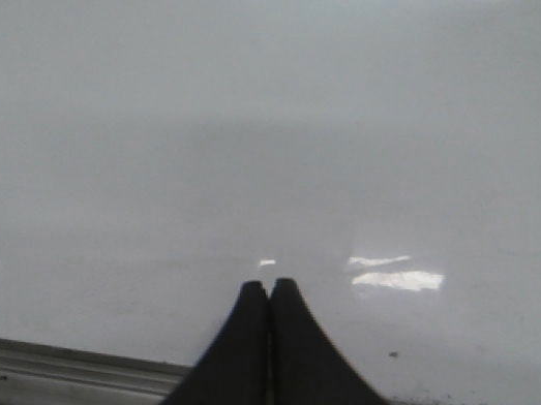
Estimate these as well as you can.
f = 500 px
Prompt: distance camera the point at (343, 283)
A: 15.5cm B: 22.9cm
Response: A

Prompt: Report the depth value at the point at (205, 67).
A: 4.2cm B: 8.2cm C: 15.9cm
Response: C

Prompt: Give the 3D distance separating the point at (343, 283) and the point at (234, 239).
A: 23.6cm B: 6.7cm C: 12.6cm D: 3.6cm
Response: D

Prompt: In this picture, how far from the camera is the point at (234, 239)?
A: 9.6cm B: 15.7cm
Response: B

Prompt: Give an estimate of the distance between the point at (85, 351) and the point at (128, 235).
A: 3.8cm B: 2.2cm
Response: A

